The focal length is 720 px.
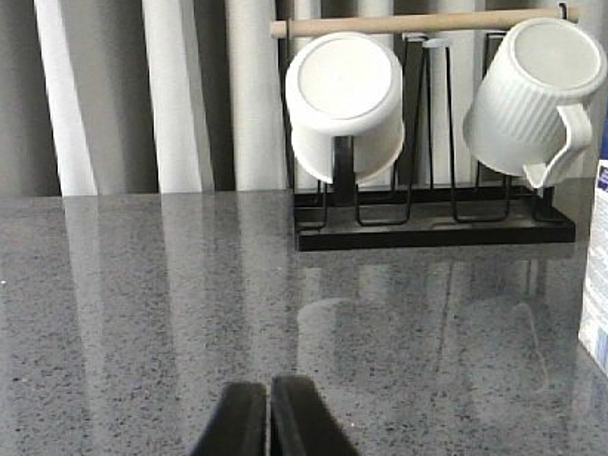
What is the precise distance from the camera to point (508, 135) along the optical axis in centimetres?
54.9

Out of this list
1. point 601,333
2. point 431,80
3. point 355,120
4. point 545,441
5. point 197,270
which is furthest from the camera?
point 431,80

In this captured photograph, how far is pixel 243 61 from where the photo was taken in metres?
0.71

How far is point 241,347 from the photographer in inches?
16.81

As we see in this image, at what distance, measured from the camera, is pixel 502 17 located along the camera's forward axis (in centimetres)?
58.7

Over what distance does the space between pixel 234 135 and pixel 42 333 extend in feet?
1.17

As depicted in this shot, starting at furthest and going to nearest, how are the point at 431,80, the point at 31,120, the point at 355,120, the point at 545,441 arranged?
1. the point at 31,120
2. the point at 431,80
3. the point at 355,120
4. the point at 545,441

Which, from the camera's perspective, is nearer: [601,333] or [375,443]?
[375,443]

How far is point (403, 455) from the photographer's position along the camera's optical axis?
12.82 inches

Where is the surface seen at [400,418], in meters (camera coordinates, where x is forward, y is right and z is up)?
(0.353, 0.047, -0.093)

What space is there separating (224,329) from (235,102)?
1.132 ft

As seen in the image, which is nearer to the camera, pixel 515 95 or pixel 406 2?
pixel 515 95

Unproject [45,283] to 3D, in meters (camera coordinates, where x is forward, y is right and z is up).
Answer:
(0.533, -0.192, -0.041)

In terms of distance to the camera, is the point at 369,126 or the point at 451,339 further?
the point at 369,126

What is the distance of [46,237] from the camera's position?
0.64 meters

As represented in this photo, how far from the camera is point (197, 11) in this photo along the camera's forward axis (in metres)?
0.72

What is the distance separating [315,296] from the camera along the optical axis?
495mm

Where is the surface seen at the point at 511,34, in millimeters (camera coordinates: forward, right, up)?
(533, 149, 139)

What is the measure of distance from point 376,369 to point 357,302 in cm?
9.0

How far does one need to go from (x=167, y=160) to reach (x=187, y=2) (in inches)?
6.27

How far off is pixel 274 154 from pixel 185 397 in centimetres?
41.3

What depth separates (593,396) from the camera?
36.9 cm

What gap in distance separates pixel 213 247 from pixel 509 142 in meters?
0.25
